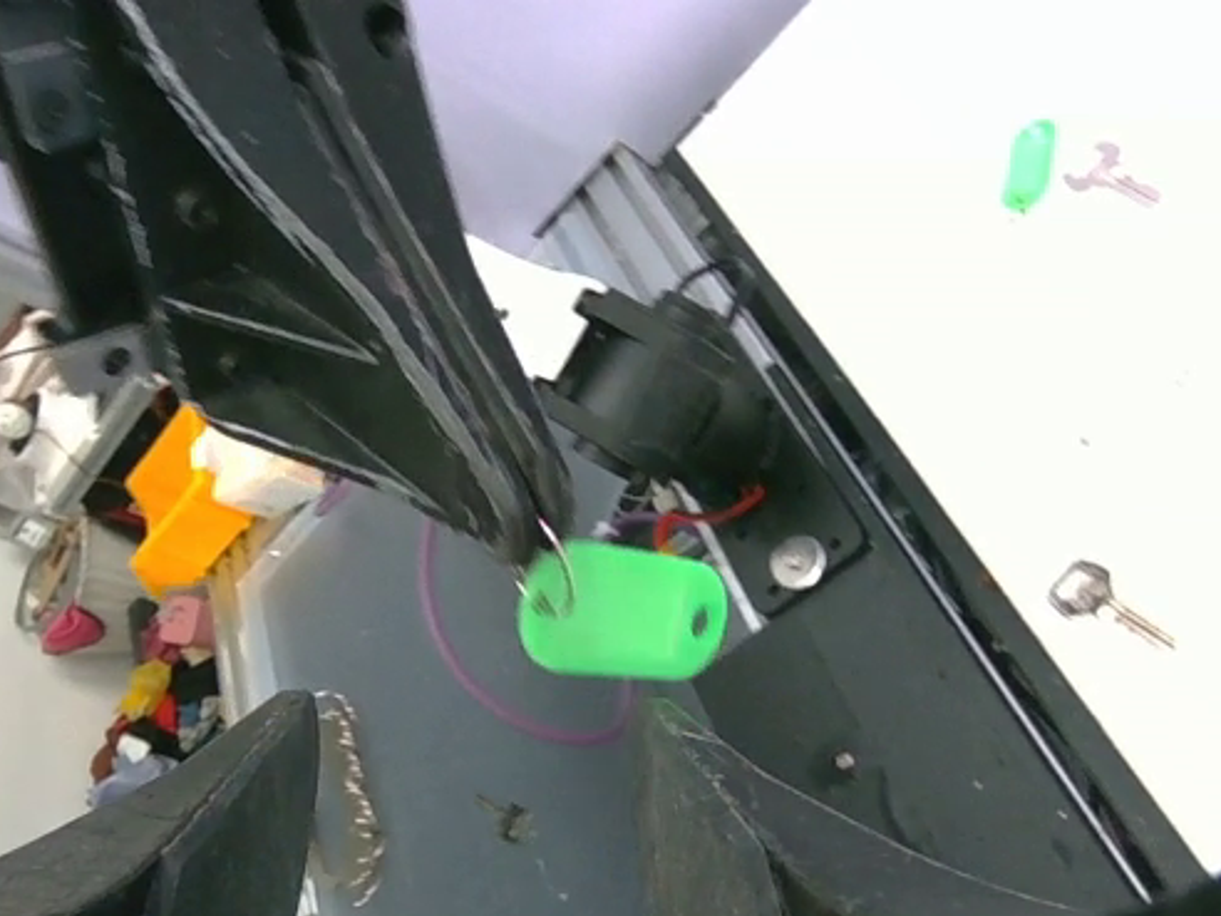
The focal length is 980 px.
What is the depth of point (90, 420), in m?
1.325
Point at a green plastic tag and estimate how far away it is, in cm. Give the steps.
Position in the image: (624, 614)
Edges: (618, 679), (627, 548)
Apparent size = √((627 − 618)² + (679 − 548)²) = 131 px
Real size ≈ 2.2 cm
Depth = focal length × real size ÷ apparent size = 980 × 2.2 ÷ 131 = 16.5 cm
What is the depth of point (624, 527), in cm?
60.8
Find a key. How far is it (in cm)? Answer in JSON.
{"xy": [1115, 175], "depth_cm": 45.0}
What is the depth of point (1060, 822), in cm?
39.9
